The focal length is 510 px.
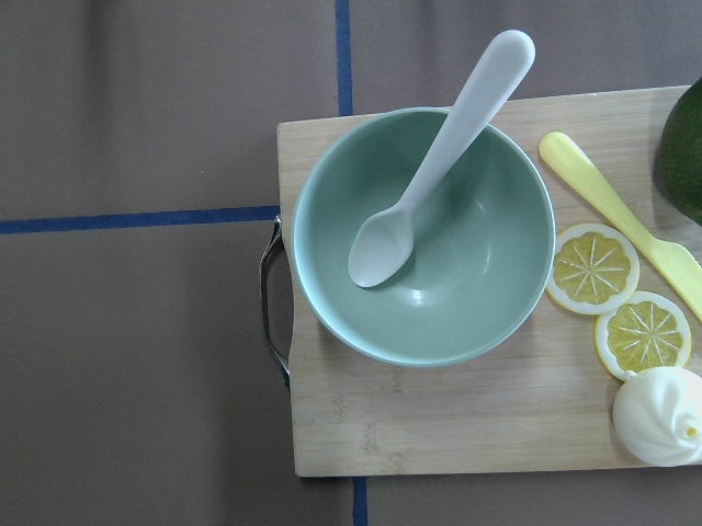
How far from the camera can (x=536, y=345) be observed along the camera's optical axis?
0.330 meters

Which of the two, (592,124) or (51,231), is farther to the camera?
(51,231)

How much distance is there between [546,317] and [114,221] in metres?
0.311

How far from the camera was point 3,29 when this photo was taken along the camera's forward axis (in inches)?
15.25

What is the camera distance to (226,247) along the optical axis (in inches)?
14.35

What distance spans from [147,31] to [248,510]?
0.355 m

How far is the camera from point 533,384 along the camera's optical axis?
330 mm

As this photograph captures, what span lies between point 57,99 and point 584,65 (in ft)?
1.253

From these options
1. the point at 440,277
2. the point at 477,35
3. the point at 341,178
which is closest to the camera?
the point at 341,178

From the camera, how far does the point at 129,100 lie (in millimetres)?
375

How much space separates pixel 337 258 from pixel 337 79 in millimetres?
140

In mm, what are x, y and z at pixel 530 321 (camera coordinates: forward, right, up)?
(331, 116, -39)

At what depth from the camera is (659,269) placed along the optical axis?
1.065 ft

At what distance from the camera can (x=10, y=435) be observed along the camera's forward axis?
37.4 cm

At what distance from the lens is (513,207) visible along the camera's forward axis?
11.11 inches

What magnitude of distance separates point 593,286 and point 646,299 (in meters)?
0.034

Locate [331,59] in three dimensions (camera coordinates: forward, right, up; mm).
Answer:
(363, -15, 145)

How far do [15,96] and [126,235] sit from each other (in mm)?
140

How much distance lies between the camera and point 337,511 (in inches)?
13.75

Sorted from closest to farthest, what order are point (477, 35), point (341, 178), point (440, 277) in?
point (341, 178), point (440, 277), point (477, 35)

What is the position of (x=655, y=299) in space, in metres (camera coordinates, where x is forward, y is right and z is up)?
(0.324, 0.194, -0.025)

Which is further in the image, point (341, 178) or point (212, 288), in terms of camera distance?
point (212, 288)
